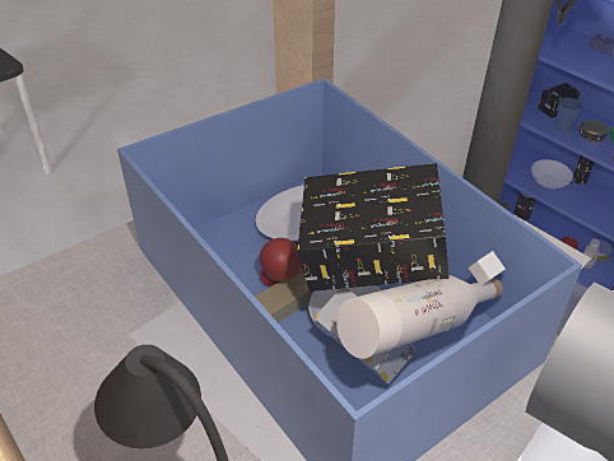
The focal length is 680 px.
real distance the box located at <372, 228> to the cube located at <487, 268> (inches): 7.7
the box located at <372, 228> range from camera (inches): 35.7
the spot at <265, 304> camera depth (inches): 43.4
nearer the camera, the bottle located at <408, 313> or the spot at <307, 75>: bottle located at <408, 313>
